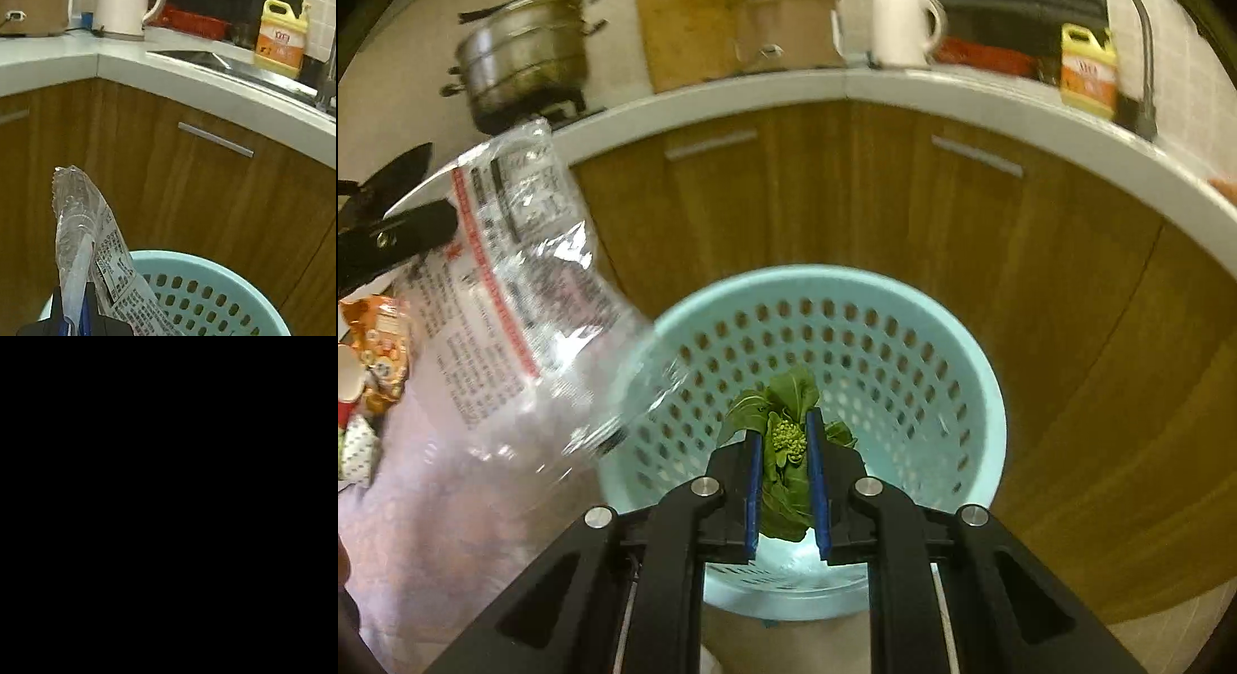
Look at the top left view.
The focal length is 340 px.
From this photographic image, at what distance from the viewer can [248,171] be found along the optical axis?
0.579 meters

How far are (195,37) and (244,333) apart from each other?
951mm

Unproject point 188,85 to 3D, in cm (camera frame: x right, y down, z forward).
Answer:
(4.1, -14.1, 57.0)

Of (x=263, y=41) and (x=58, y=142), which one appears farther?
(x=263, y=41)

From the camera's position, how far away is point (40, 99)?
0.544 metres

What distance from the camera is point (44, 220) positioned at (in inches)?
27.03

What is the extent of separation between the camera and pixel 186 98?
22.93 inches

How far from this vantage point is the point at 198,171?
24.68 inches

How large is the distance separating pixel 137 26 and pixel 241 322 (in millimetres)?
815

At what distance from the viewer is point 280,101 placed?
56.6 cm

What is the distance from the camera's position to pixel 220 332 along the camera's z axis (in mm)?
399

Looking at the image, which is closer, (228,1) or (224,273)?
(224,273)

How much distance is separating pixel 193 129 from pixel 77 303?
1.691ft

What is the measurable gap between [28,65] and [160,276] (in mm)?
375

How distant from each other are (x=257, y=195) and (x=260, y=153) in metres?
0.074

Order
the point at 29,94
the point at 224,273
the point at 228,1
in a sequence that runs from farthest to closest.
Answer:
1. the point at 228,1
2. the point at 29,94
3. the point at 224,273

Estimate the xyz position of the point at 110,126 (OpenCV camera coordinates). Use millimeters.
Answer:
(-115, -87, 683)

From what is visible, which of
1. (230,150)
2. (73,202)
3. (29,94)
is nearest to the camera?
(73,202)

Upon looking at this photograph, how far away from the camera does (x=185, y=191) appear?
2.143 feet

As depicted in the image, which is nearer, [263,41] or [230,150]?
[230,150]

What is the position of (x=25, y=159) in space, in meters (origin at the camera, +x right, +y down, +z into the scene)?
(-0.256, -0.019, 0.568)

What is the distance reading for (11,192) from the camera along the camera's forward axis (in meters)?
0.563

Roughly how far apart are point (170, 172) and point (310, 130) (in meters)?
0.283
